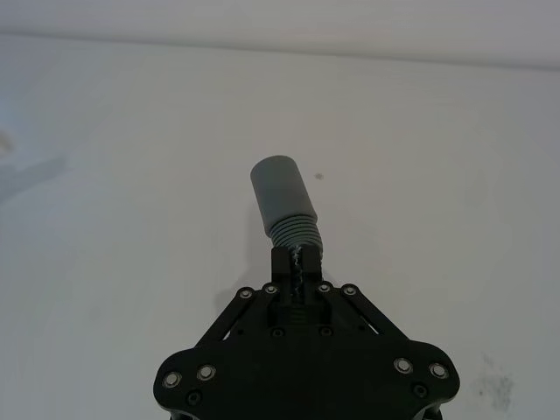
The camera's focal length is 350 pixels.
Q1. Does the point at (114,18) lie farther from the camera than the point at (356,213)?
A1. Yes

Q2. Tell me the distance between the camera and the point at (63,234). (Unit: centimeters)
A2. Around 26.7 centimetres

Q3. Measure how much further back the point at (416,227) is relative to the point at (466,354). (Unit: centimeters)
A3. Around 4.2 centimetres

